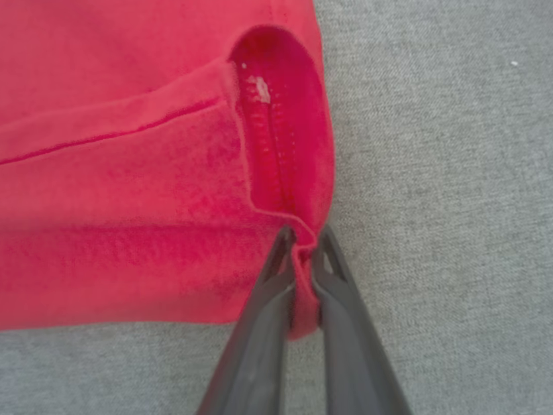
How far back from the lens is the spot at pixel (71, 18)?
0.132 metres.
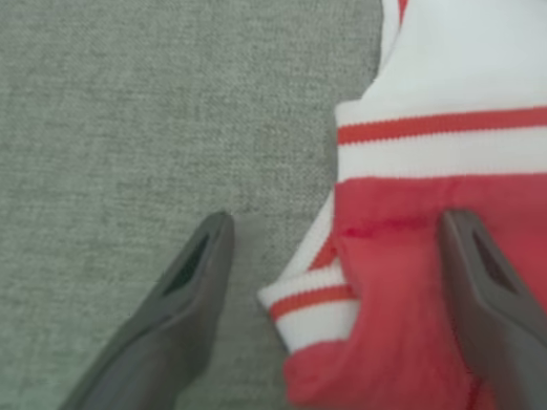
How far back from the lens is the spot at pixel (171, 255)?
0.102 metres.
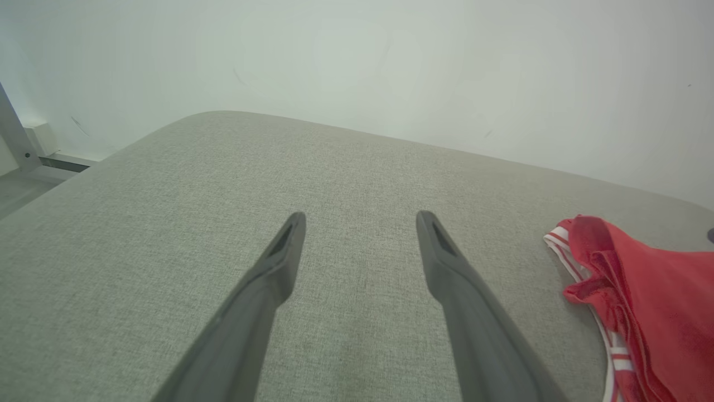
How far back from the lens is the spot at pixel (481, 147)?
0.638 metres.
